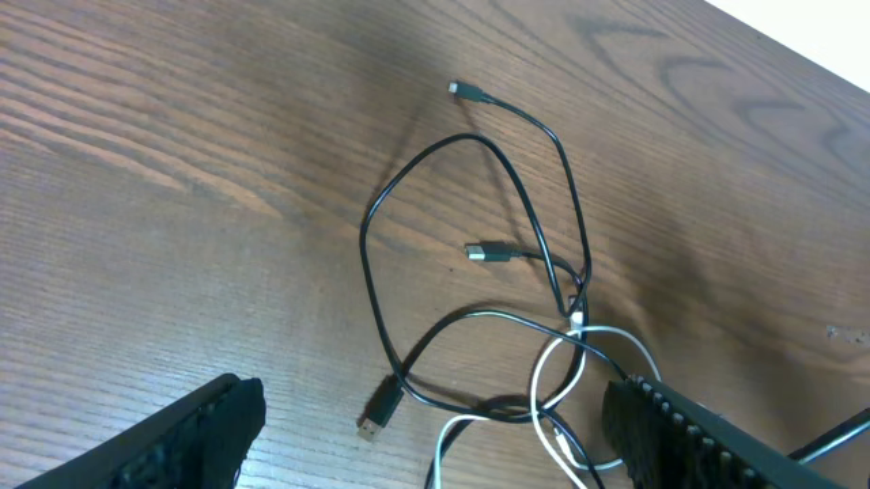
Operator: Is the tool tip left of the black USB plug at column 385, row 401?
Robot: no
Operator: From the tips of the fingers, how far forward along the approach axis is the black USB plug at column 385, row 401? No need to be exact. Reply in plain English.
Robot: Counting only the direction the gripper points, the black USB plug at column 385, row 401 is ahead of the jaw tips by 0.16 m.
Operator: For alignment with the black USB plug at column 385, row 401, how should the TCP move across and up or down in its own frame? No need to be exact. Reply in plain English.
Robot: The sideways and vertical offset from the gripper's axis to the black USB plug at column 385, row 401 is 0.04 m to the left and 0.16 m down.
